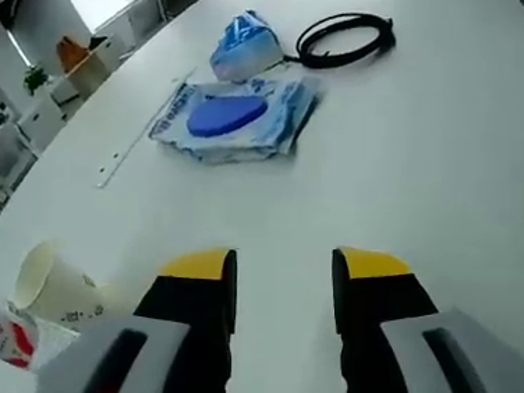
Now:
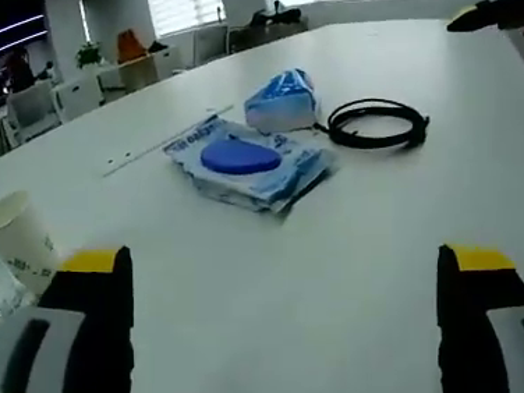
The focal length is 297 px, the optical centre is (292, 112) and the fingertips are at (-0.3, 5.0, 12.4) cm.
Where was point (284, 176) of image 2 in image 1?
[277, 117]
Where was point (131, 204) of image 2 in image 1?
[143, 202]
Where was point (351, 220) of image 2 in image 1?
[359, 136]
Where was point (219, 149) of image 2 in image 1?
[203, 114]
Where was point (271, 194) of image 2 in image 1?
[274, 138]
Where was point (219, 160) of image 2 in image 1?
[208, 125]
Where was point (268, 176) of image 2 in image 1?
[261, 122]
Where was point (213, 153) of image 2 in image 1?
[199, 121]
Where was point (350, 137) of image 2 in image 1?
[323, 59]
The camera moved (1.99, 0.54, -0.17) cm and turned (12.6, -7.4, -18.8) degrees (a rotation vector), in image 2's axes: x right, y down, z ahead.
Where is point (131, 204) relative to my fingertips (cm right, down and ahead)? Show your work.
Same point in image 1: (143, 202)
Lens distortion: too large to triangulate
Estimated depth ≈ 30.4 cm
Right of the camera ≈ -19.1 cm
Down from the camera ≈ 10.9 cm
From the fingertips = (right, down, depth) - fingertips = (-19.1, 10.9, 30.4) - (-0.3, 5.0, 12.4) = (-18.8, 5.9, 18.0) cm
Would the fingertips close on that exact spot? no
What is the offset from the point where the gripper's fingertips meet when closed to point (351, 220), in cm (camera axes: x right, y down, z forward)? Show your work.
Same point in image 1: (359, 136)
Lens distortion: too large to triangulate
Estimated depth ≈ 23.5 cm
Right of the camera ≈ 5.0 cm
Down from the camera ≈ 9.2 cm
From the fingertips = (right, down, depth) - fingertips = (5.0, 9.2, 23.5) - (-0.3, 5.0, 12.4) = (5.3, 4.2, 11.1) cm
Would the fingertips close on that exact spot? no
